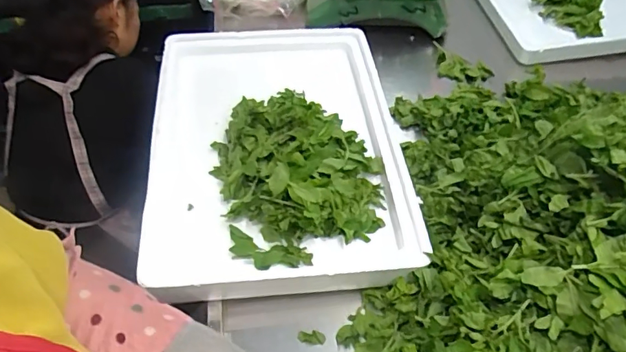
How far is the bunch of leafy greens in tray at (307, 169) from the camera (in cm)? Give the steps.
Edges: (292, 89), (292, 267)
Actual size ≈ 25.3 cm
Size in pixels = 267 - 89 = 178 px
Focal length ≈ 480 px
Distance from the camera = focal length × actual size / size in pixels = 480 × 25.3 / 178 = 68.2 cm
